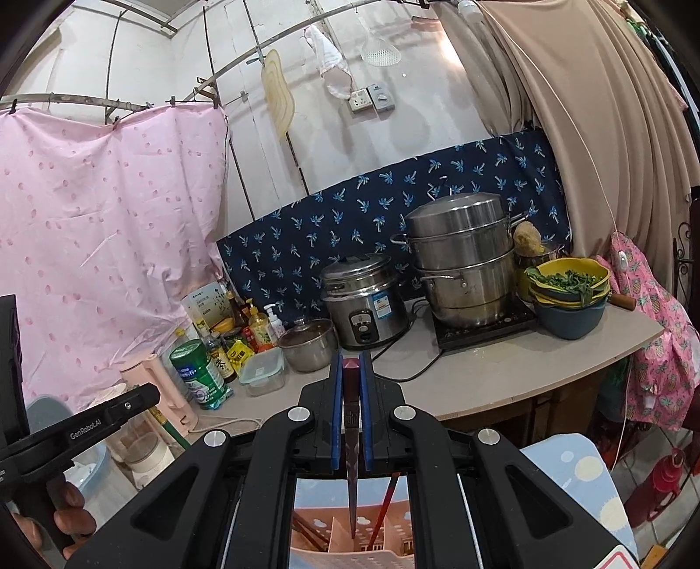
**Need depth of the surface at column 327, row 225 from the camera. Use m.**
1.01 m

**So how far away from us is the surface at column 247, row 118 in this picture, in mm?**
1008 mm

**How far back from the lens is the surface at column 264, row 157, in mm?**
1065 mm

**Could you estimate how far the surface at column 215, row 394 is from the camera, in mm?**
736 mm

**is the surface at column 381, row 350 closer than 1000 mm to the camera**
Yes

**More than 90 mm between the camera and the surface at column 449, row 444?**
No

